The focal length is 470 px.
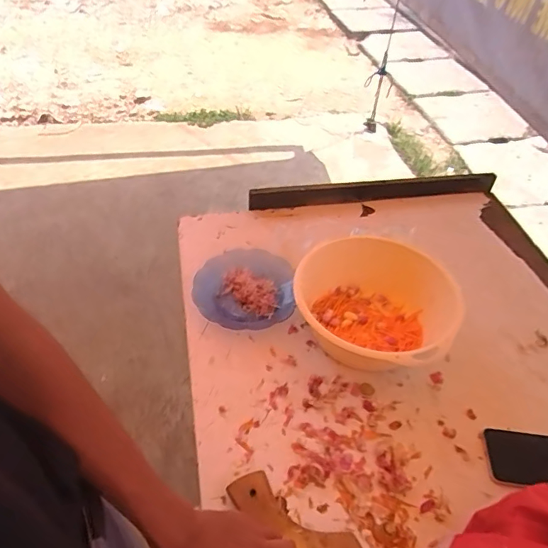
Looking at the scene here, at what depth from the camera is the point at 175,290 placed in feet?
6.047

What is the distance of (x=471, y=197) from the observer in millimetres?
1084

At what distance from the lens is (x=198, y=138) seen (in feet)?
9.091

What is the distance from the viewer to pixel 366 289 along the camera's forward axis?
0.855 metres

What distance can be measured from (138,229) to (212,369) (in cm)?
154.8

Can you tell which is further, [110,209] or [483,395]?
[110,209]

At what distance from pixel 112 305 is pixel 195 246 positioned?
1068 mm

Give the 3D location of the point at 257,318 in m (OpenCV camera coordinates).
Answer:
(-0.029, 0.074, 0.779)

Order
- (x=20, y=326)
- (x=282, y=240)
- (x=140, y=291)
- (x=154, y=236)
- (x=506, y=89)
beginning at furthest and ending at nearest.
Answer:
(x=154, y=236)
(x=140, y=291)
(x=506, y=89)
(x=282, y=240)
(x=20, y=326)

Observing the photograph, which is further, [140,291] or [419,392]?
[140,291]

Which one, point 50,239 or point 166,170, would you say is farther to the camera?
point 166,170

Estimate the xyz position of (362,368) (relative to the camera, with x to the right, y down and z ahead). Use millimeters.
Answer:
(134, 147, 731)

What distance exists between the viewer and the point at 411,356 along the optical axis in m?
0.641

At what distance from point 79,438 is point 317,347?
17.90 inches

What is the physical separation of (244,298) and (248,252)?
0.105m

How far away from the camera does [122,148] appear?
2.720 meters

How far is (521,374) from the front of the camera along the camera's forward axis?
75.4 cm

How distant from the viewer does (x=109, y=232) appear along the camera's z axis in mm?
2107

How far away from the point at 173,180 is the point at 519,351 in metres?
1.993

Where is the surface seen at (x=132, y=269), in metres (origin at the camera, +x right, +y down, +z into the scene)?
(-0.607, -0.021, 1.970)

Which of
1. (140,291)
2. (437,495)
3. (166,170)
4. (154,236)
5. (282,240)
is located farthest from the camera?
(166,170)

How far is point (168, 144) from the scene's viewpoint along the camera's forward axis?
2699 millimetres

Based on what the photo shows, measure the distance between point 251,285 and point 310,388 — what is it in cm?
21.7
